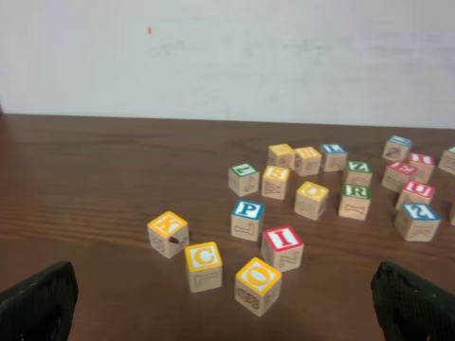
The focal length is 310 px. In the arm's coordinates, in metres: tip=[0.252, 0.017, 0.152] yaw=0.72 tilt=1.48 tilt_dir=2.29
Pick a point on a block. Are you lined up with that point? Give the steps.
Block: pixel (259, 276)
Spot straight below the gripper: below the image
Error right in the image ≈ 0.034 m
Error up in the image ≈ 0.111 m
Image right, in the arm's axes = (cos(yaw), sin(yaw)) = (cos(0.72), sin(0.72)) = (0.752, 0.659)
Image up, in the arm's axes = (-sin(yaw), cos(yaw)) = (-0.659, 0.752)
Move = error right * image right + error up * image up = 0.034 * (0.752, 0.659) + 0.111 * (-0.659, 0.752) = (-0.048, 0.106) m
Target = tip + move = (0.252, 0.017) + (-0.048, 0.106) = (0.204, 0.123) m
Distance to move = sqrt((-0.048)^2 + 0.106^2) = 0.116 m
Lined up (within 0.02 m)? 0.116 >= 0.02, so no
